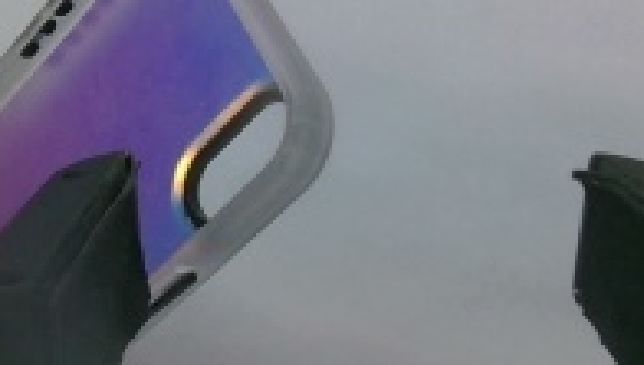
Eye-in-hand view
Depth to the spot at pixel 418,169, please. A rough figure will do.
10 inches

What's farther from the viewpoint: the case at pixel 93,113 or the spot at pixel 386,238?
the spot at pixel 386,238

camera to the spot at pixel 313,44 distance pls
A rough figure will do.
12 inches

